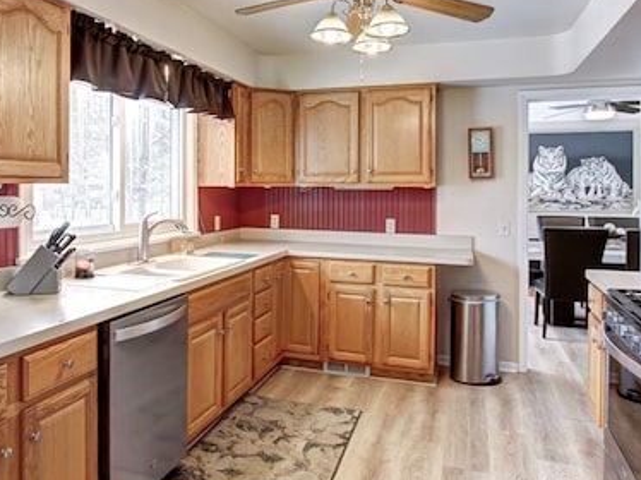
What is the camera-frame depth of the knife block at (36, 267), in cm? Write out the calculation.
Edges: (6, 285), (59, 285)
Real span parallel to the image plane ≈ 21.8 cm
Apparent span = 59 − 6 = 53 px
Focal length ≈ 650 px
Distance = focal length × real span ÷ apparent span = 650 × 21.8 ÷ 53 = 267.4 cm
